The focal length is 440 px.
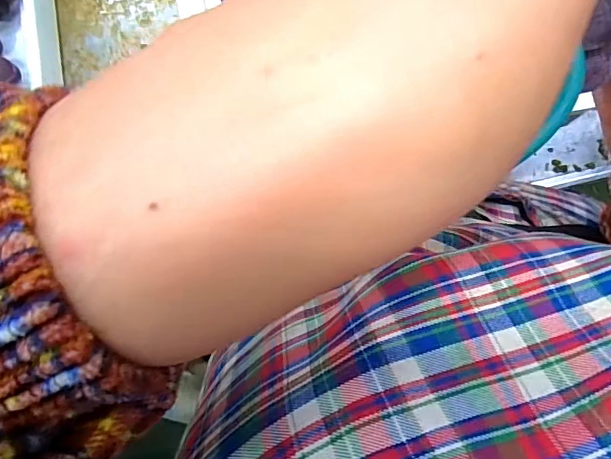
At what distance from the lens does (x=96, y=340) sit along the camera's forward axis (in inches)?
2.73

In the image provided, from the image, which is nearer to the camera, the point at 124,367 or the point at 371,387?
the point at 124,367

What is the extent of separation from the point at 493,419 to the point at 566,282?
6.8 cm

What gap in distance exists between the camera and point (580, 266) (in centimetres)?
19.0

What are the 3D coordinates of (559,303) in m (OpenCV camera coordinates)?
(0.104, 0.029, 0.184)

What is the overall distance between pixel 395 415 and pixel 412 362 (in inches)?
0.84

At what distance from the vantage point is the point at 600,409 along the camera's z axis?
0.513ft

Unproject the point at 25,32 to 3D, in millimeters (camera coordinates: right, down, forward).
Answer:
(-291, -206, 447)

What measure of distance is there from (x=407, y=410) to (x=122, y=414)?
9.9 cm

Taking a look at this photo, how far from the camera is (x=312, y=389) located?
173 mm

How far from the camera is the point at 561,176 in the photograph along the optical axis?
421 millimetres

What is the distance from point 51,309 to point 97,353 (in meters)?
0.01

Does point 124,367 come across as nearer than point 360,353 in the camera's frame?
Yes

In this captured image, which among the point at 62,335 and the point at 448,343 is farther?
the point at 448,343

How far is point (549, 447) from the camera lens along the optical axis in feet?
0.50

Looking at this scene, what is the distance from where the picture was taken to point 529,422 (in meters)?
0.16

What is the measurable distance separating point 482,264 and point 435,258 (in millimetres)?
20

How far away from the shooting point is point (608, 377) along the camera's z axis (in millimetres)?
161

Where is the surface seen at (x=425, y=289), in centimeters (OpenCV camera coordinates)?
(5.0, 2.4, 18.8)

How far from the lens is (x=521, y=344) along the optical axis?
176 millimetres
